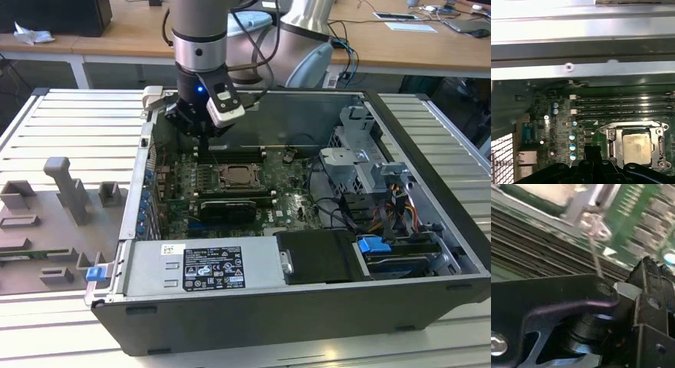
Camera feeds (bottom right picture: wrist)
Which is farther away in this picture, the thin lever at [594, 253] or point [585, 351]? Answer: the thin lever at [594, 253]
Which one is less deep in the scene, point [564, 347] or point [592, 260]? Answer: point [564, 347]
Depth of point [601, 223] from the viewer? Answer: 8.3 inches
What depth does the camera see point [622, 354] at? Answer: 3.8 inches
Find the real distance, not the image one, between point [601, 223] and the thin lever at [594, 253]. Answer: 0.8 inches
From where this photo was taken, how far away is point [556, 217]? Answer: 8.3 inches
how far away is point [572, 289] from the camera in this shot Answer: 4.1 inches
